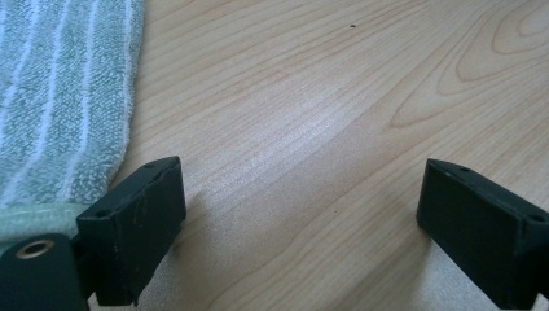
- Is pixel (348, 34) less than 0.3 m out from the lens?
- yes
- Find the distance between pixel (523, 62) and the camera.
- 13.6 cm
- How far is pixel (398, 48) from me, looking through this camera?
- 14.0 cm
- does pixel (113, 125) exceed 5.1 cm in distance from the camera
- yes
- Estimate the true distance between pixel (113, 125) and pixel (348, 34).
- 11.8 cm
